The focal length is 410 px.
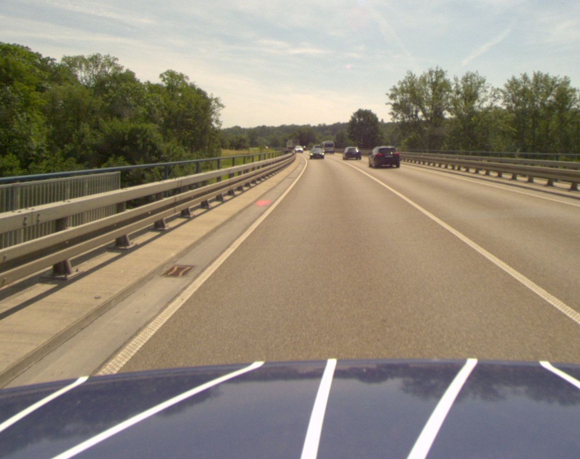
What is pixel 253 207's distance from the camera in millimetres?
11776

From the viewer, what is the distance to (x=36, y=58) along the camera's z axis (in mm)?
77251

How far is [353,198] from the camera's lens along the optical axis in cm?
1298

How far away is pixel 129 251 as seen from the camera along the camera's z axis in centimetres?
676

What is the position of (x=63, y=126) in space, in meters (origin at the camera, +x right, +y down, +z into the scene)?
(-38.14, -17.99, 73.49)

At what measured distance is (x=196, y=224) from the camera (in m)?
9.02

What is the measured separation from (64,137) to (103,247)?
272ft

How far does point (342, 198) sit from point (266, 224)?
4306 millimetres

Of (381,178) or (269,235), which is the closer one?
(269,235)

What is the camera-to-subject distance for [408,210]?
33.9ft

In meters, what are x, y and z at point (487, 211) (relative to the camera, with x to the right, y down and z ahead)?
(4.78, -0.40, 9.58)

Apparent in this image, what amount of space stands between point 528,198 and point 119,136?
174ft

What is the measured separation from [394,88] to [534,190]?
222 ft

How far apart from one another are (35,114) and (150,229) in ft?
192

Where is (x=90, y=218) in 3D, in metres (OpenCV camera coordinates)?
(-2.41, -0.17, 5.48)

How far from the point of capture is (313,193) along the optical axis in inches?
592

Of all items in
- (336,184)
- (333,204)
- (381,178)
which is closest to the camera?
(333,204)

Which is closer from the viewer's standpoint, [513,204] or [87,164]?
[513,204]

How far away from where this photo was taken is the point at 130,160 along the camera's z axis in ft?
179

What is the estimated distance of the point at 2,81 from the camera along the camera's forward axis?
51.9 m

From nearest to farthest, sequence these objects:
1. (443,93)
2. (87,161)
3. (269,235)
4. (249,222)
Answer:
1. (269,235)
2. (249,222)
3. (87,161)
4. (443,93)

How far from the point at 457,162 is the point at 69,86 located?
2974 inches

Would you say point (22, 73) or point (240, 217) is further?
point (22, 73)
